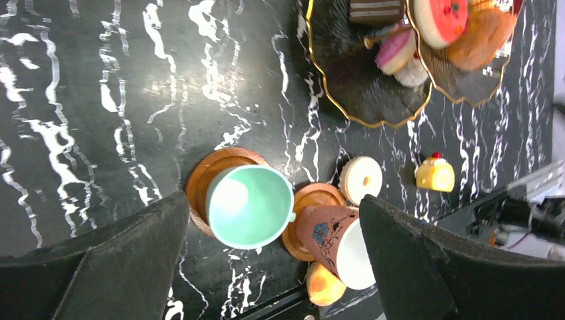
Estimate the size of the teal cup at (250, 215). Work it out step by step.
Actual span ≈ 8.5 cm
Edge pixels: (246, 165), (254, 248)
Span in the image = √((254 - 246)² + (248 - 165)²) = 83 px
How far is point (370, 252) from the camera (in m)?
0.133
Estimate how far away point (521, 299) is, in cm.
5.2
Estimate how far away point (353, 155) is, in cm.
42.8
